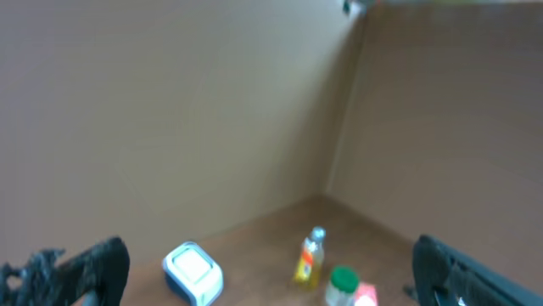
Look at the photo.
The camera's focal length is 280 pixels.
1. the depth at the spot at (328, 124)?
Its depth is about 102.6 centimeters.
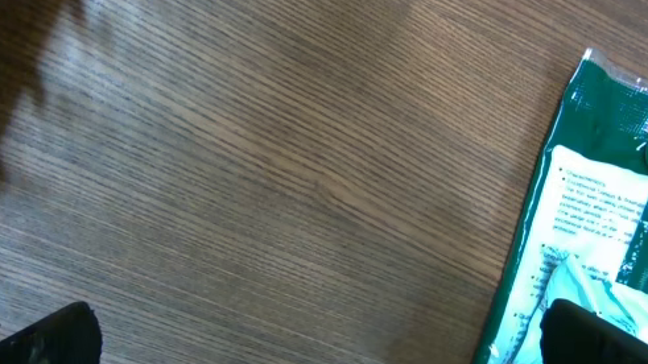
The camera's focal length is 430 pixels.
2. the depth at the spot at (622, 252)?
Its depth is about 20.3 centimeters.
